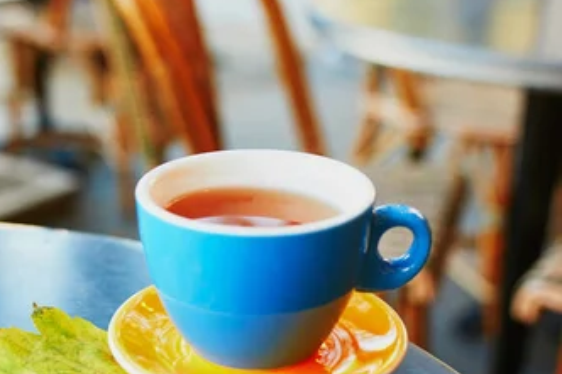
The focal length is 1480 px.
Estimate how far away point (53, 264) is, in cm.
74.5
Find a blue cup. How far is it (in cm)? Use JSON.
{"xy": [271, 263], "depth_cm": 58.5}
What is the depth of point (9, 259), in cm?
75.0
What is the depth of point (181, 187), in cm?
64.4
